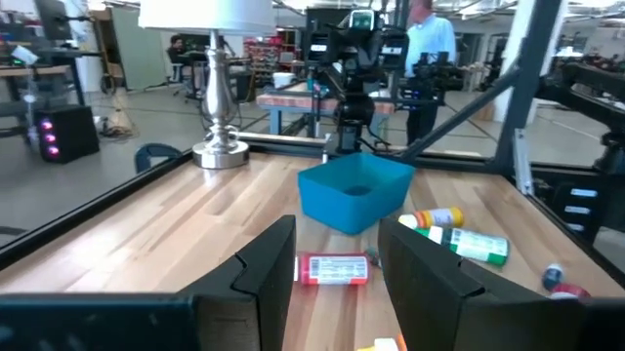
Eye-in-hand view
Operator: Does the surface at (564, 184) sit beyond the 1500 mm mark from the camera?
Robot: No
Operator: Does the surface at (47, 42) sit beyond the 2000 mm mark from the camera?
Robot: Yes
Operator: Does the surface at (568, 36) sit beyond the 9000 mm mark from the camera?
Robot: No
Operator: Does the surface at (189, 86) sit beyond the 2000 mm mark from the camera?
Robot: Yes
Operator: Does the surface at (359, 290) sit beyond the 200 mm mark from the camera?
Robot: Yes
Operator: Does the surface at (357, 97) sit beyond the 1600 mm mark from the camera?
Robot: No
